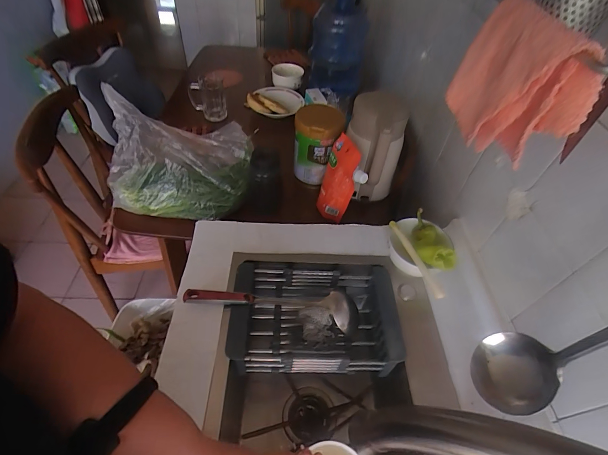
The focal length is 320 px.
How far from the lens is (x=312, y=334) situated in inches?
24.35

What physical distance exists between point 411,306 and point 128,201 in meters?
0.697

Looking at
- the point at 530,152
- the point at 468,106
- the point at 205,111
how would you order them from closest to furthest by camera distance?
the point at 468,106, the point at 530,152, the point at 205,111

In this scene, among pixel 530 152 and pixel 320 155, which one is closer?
pixel 530 152

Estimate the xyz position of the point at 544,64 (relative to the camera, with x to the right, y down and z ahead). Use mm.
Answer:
(241, -163, 322)

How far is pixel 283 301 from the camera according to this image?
62.5 centimetres

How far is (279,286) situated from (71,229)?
2.646ft

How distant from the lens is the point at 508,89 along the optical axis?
1.240ft

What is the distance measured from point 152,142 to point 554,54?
75.8 centimetres

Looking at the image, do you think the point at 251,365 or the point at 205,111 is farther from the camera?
the point at 205,111

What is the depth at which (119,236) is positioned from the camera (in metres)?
1.198

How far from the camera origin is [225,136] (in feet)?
2.738

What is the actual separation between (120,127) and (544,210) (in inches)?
35.72

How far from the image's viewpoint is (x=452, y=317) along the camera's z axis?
27.03 inches

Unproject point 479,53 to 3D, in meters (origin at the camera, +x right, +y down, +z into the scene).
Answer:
(0.245, -0.243, 0.449)

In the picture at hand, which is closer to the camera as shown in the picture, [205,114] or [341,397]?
[341,397]

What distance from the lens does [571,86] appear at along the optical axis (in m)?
0.320

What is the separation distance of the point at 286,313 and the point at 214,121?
2.531ft

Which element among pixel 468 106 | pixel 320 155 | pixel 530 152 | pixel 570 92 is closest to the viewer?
pixel 570 92

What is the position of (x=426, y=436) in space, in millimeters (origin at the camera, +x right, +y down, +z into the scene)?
(64, 109, 167)

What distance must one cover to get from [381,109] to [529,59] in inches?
17.23

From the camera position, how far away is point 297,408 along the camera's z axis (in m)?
0.742

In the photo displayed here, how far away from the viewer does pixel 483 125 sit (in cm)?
42.8
